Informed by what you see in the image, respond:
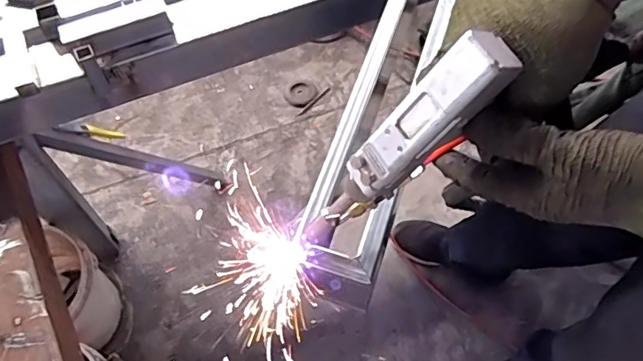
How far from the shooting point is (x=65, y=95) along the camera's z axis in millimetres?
739

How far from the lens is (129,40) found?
2.440ft

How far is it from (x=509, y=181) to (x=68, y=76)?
58.9 cm

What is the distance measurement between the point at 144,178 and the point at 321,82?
584mm

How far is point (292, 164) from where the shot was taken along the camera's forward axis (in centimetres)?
149.6

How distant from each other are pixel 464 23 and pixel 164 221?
1.183 metres

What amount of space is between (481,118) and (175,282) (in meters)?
1.126

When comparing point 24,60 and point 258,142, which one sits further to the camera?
point 258,142

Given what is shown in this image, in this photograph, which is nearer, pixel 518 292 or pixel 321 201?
pixel 321 201

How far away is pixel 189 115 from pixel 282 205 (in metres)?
0.416

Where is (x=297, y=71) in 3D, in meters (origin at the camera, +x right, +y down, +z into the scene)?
(-0.073, -0.334, 1.673)

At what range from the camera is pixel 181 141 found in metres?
1.542

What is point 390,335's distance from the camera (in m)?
1.268

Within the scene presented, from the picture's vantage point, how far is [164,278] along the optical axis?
134.3 cm

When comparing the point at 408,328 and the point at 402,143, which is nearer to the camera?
the point at 402,143

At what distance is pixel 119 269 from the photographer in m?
1.357

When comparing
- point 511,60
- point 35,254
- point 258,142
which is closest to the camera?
point 511,60

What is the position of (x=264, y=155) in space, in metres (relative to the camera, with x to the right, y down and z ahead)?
(-0.159, -0.071, 1.522)

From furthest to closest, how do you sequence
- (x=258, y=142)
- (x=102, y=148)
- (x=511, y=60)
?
(x=258, y=142), (x=102, y=148), (x=511, y=60)

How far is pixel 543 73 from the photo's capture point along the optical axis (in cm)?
35.2

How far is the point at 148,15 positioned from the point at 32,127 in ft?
0.747

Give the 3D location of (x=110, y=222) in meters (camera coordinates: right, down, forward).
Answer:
(-0.546, 0.108, 1.420)

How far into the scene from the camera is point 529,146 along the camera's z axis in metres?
0.349
